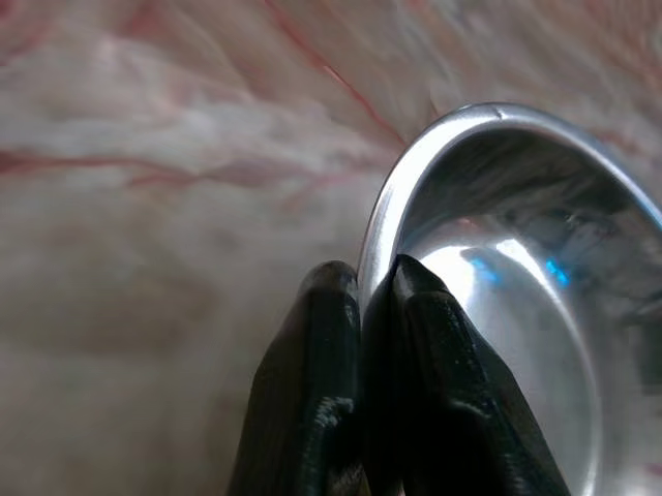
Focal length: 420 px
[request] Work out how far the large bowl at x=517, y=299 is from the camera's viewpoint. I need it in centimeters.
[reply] approximately 16.0 centimeters
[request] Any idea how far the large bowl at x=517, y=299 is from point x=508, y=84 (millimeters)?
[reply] approximately 176 millimeters
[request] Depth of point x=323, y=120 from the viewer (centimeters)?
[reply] approximately 19.6 centimeters
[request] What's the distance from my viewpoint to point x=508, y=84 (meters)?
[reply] approximately 0.274 meters
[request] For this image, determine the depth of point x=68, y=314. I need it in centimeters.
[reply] approximately 12.0 centimeters
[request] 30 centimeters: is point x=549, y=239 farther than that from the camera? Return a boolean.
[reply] false
